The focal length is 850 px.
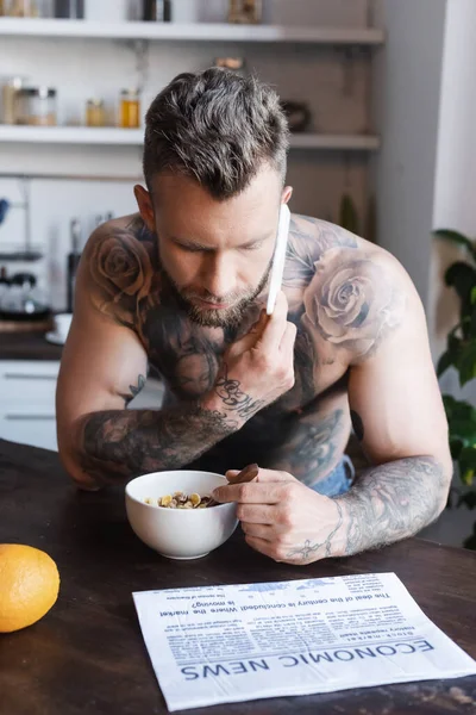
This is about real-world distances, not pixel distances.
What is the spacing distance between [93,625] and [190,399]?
582 millimetres

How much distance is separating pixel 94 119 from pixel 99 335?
1.56 m

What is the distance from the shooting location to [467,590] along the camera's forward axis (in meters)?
0.95

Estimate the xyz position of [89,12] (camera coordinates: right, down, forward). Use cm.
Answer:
(-48, -111, 275)

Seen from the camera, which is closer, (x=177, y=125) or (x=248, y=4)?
(x=177, y=125)

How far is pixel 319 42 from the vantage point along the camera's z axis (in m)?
2.63

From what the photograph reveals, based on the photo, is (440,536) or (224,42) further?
(224,42)

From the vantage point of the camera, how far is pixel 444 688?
0.75 metres

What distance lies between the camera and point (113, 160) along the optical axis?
2.89 meters

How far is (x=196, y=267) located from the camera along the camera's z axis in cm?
113

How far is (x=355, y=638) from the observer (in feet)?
2.69

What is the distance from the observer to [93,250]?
141 centimetres

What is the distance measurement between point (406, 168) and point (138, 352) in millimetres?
1295

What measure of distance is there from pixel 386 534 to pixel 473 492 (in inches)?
39.9

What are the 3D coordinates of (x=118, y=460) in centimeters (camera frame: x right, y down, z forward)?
(-17, 15, 124)

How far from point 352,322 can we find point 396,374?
10 cm

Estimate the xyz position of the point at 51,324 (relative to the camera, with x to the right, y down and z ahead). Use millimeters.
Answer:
(-592, -104, 2719)

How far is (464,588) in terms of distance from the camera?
95cm

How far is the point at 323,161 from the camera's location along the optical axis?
9.48 feet

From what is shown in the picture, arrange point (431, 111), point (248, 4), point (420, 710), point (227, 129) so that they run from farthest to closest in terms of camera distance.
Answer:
1. point (248, 4)
2. point (431, 111)
3. point (227, 129)
4. point (420, 710)

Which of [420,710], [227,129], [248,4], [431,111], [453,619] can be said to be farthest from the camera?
[248,4]

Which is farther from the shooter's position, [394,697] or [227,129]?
[227,129]

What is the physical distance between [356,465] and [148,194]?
45.1 inches
